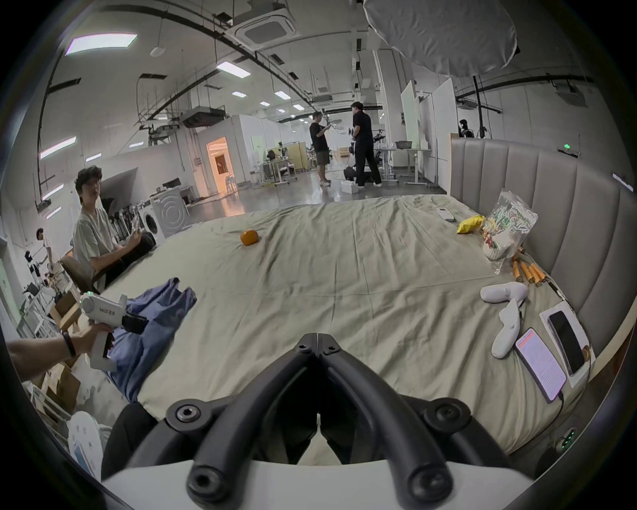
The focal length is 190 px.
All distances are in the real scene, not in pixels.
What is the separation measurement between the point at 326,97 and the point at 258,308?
846.0 cm

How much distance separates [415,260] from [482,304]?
8.56 inches

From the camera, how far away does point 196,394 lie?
229 mm

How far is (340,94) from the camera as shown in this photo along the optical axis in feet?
18.642

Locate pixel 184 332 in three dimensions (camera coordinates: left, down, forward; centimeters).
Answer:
(32.8, 18.8, 36.0)

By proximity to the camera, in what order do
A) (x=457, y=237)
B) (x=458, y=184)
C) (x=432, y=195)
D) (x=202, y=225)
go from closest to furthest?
(x=457, y=237) < (x=458, y=184) < (x=432, y=195) < (x=202, y=225)

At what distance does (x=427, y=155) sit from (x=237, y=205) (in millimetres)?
4450

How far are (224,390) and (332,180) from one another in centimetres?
484.1

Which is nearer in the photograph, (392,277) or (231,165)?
(392,277)

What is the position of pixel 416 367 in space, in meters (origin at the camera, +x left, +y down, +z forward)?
(-0.156, 0.179, 0.240)

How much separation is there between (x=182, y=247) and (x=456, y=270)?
1.214 metres

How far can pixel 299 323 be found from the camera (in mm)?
364

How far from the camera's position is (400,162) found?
15.446 ft

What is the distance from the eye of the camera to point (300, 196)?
12.030ft

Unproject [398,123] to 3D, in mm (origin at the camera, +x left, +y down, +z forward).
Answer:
(-2331, -3859, 4336)

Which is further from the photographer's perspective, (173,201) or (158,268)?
(173,201)

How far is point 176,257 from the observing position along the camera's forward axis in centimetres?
76.7

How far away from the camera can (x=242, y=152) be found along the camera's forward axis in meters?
6.072

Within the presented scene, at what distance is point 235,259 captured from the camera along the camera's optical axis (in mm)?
640

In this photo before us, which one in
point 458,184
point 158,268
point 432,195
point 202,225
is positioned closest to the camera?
point 158,268

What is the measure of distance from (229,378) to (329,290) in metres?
0.287

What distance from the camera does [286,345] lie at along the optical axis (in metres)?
0.320
